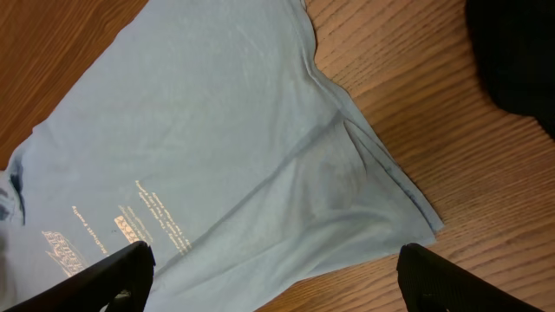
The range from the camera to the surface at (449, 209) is 0.238 m.
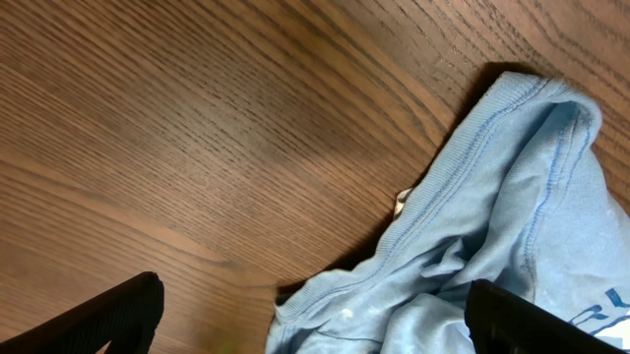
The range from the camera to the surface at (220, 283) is 0.231 m.
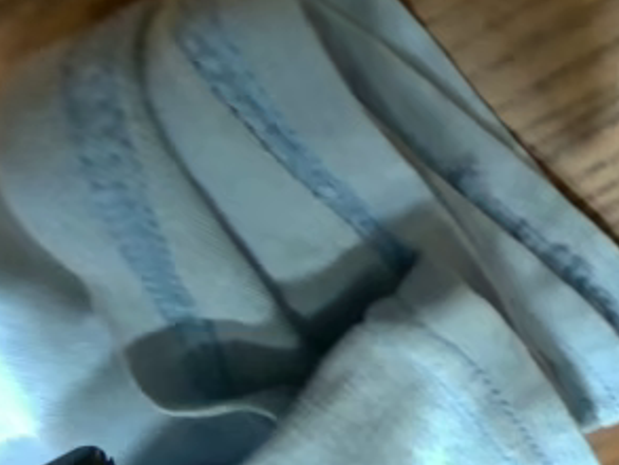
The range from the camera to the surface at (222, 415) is 0.135 m.
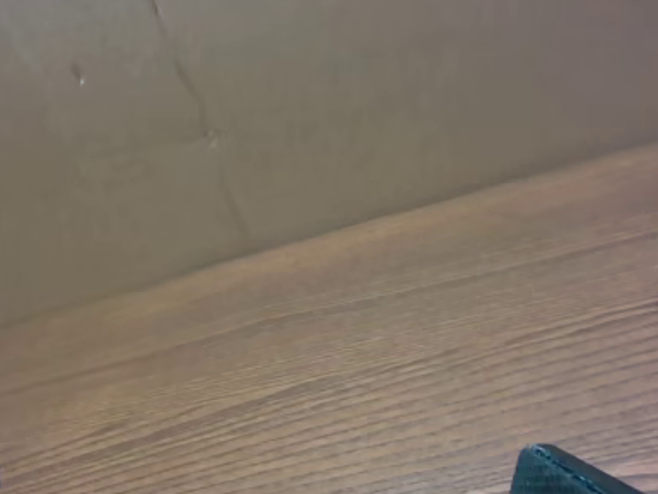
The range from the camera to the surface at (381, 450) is 0.331 m.
